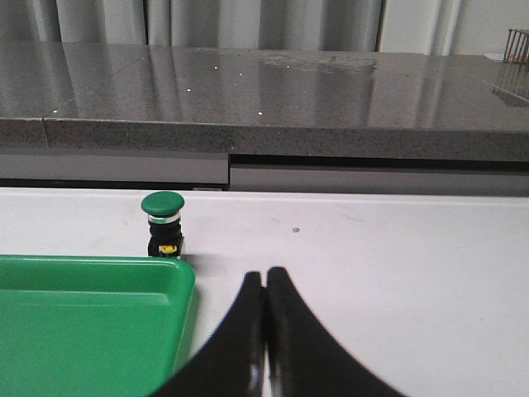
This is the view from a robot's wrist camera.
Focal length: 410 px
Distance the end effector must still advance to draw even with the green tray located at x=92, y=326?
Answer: Roughly 17.9 cm.
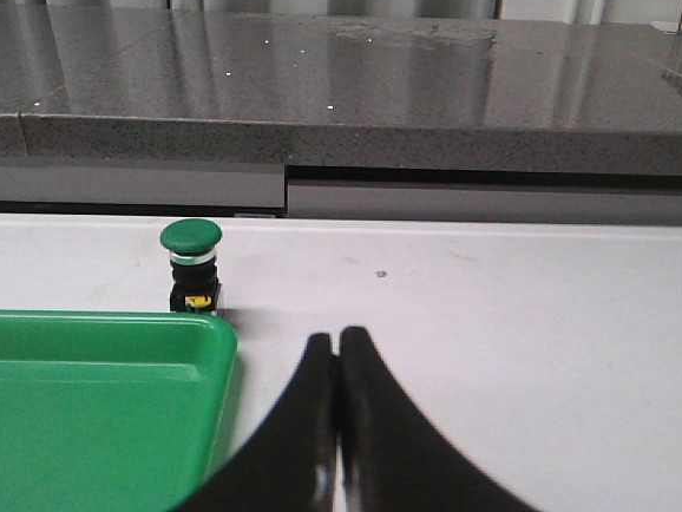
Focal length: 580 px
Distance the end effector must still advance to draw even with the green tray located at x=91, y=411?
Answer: Roughly 17.9 cm.
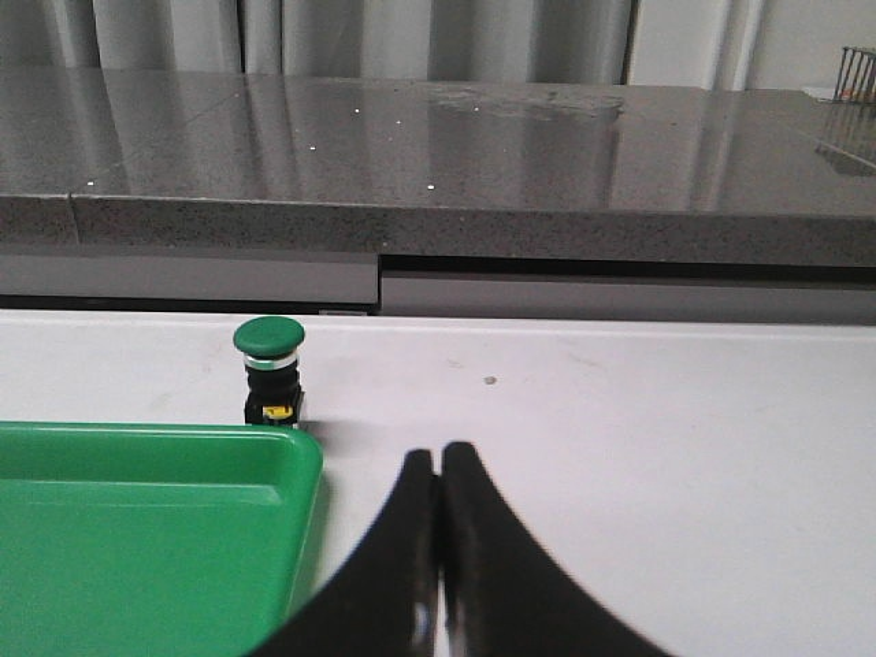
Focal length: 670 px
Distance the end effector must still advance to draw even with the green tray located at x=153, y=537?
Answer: Roughly 18.1 cm.
